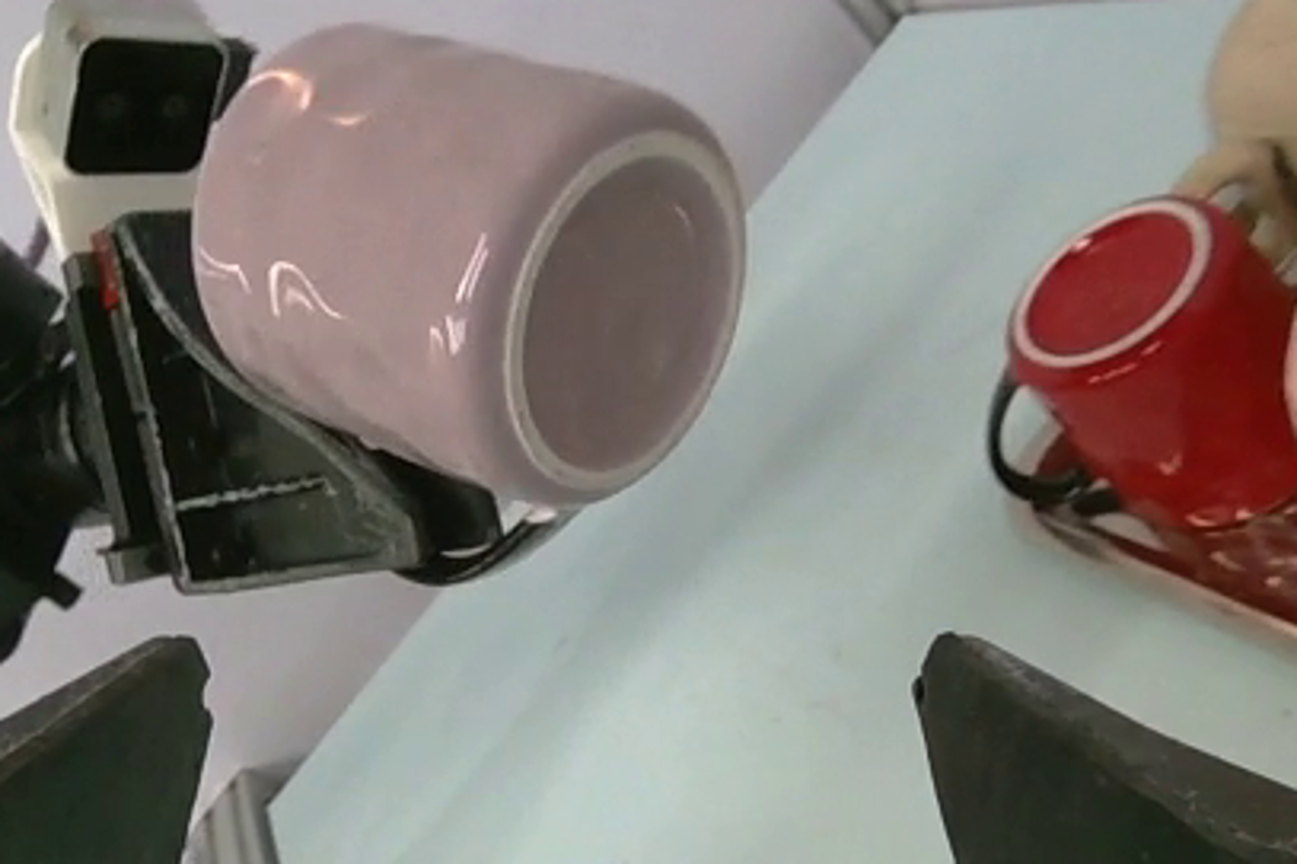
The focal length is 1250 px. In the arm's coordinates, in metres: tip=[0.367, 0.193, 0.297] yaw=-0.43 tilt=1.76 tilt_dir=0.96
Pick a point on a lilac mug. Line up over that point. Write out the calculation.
Lilac mug: pixel (470, 256)
Going straight down, the gripper lands: below the picture
Offset right in the picture ~ -0.005 m
Offset up in the picture ~ 0.091 m
Picture right, in the arm's axes = (cos(yaw), sin(yaw)) = (cos(-0.43), sin(-0.43)) = (0.909, -0.417)
Picture up, in the arm's axes = (-sin(yaw), cos(yaw)) = (0.417, 0.909)
Move = offset right * picture right + offset up * picture up = -0.005 * (0.909, -0.417) + 0.091 * (0.417, 0.909) = (0.033, 0.085) m
Target = tip + move = (0.367, 0.193) + (0.033, 0.085) = (0.400, 0.278) m
Distance to move = sqrt(0.033**2 + 0.085**2) = 0.091 m
Lined up to begin with (within 0.02 m)? 0.091 >= 0.02, so no
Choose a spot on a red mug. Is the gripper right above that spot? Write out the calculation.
Red mug: pixel (1155, 323)
Going straight down, the gripper lands: below the picture
Offset right in the picture ~ 0.081 m
Offset up in the picture ~ 0.239 m
Picture right, in the arm's axes = (cos(yaw), sin(yaw)) = (cos(-0.43), sin(-0.43)) = (0.909, -0.417)
Picture up, in the arm's axes = (-sin(yaw), cos(yaw)) = (0.417, 0.909)
Move = offset right * picture right + offset up * picture up = 0.081 * (0.909, -0.417) + 0.239 * (0.417, 0.909) = (0.173, 0.183) m
Target = tip + move = (0.367, 0.193) + (0.173, 0.183) = (0.540, 0.376) m
Distance to move = sqrt(0.173**2 + 0.183**2) = 0.252 m
Lined up (within 0.02 m)? 0.252 >= 0.02, so no
